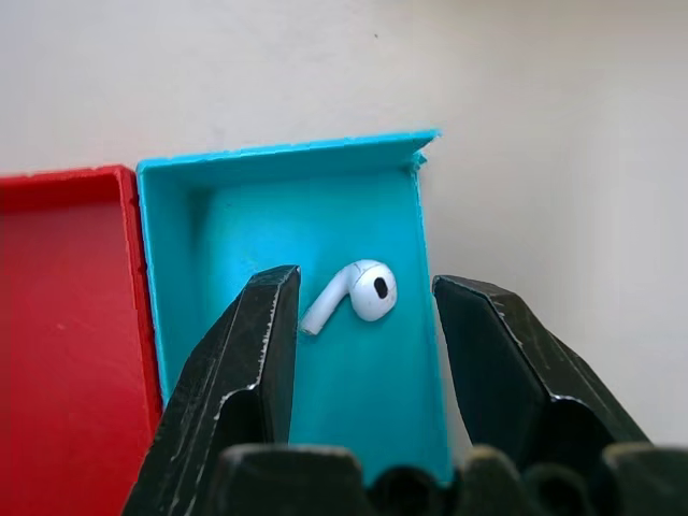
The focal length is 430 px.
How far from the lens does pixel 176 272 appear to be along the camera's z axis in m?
0.120

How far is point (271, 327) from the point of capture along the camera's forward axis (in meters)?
0.070

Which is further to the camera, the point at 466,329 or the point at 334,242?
the point at 334,242

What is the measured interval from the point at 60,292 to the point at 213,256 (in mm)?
50

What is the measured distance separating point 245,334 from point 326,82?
0.334 ft

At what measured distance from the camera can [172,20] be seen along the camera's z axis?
139mm

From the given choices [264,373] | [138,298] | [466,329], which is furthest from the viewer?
[138,298]

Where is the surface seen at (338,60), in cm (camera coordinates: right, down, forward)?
(0.0, -6.6, 14.1)

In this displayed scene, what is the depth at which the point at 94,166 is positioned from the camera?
0.136 m

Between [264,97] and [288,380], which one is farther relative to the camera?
[264,97]

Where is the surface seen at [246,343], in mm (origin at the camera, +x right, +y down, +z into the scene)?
(-15, 14, 67)

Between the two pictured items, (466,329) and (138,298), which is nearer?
(466,329)

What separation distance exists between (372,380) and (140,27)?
0.453 feet

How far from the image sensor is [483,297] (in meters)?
0.078

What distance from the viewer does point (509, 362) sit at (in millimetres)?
69

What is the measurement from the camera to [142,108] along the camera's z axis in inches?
5.43

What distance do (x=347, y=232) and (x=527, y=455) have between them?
0.283ft

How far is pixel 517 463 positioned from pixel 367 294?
0.226 ft

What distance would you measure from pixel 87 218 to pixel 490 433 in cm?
13.0

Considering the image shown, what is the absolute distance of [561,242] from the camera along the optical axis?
14.0 centimetres

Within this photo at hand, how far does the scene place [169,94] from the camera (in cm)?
13.9

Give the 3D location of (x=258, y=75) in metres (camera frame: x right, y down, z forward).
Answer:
(-0.027, -0.060, 0.140)

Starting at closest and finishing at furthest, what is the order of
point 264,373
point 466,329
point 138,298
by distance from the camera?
point 264,373, point 466,329, point 138,298
